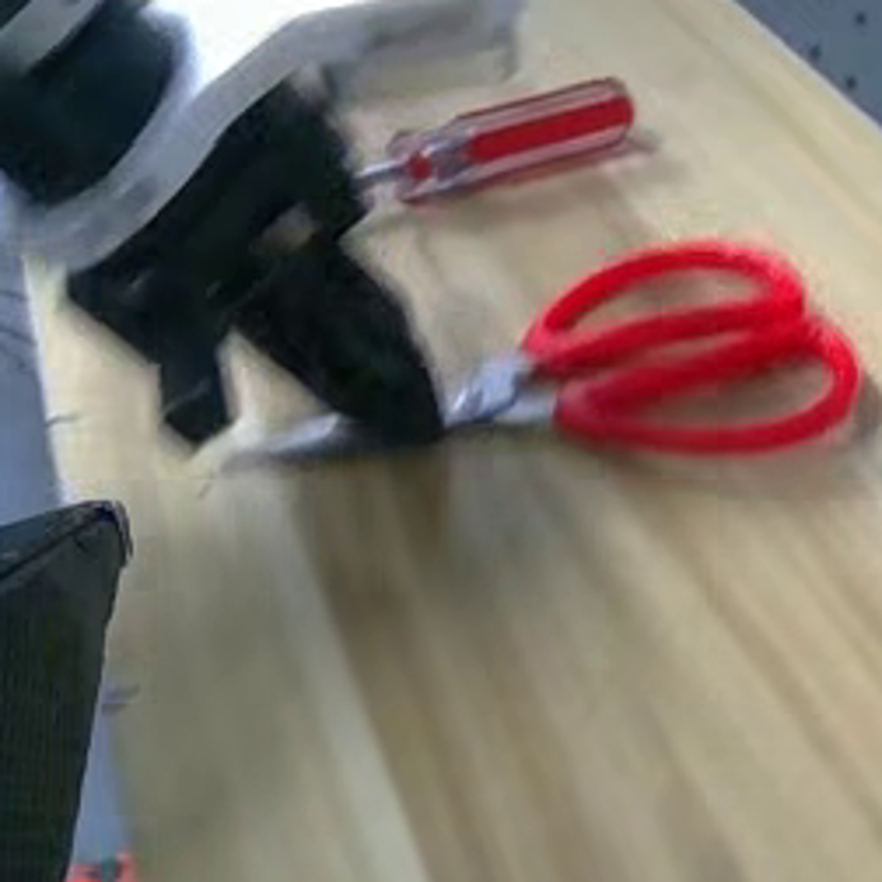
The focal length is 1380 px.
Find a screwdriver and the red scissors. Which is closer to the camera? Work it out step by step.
Screwdriver: pixel (568, 127), depth ~ 44.4 cm
Red scissors: pixel (600, 386), depth ~ 36.2 cm
Compare the depths: 36.2 < 44.4
Closer to the camera: red scissors
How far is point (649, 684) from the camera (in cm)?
30.5
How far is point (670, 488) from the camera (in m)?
0.35
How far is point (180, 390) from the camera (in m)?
0.30
